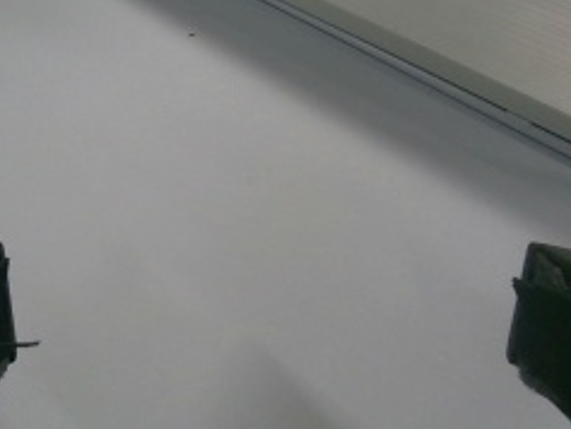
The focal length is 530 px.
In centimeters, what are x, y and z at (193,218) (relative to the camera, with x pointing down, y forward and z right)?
(0.1, 18.6, -3.3)

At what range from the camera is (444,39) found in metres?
0.230

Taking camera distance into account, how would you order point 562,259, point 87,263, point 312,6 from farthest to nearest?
point 312,6, point 87,263, point 562,259

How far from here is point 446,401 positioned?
6.09 inches

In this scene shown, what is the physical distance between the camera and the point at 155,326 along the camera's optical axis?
160 millimetres

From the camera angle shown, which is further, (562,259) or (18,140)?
(18,140)

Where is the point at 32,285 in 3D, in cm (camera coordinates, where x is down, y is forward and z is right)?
(2.4, 16.4, -8.4)

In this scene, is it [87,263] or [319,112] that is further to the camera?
[319,112]

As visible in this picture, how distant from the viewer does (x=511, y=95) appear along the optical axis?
0.700ft

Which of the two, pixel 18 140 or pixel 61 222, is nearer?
pixel 61 222

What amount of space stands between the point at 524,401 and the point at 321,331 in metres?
0.059

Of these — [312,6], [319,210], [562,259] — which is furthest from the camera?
[312,6]

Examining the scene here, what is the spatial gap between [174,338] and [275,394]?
3.5cm

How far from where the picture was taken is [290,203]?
0.193 metres

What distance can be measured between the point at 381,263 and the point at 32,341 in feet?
0.378

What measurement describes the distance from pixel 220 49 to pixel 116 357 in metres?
0.152

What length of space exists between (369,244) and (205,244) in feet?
0.184

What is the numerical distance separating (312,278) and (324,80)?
99mm

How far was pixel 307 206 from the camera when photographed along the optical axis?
0.633 feet

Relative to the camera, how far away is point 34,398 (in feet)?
0.468

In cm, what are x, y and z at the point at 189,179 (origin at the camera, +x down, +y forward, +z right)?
(-1.3, 19.6, -3.7)

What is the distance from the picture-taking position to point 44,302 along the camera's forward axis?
0.161 m

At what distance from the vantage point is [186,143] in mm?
207
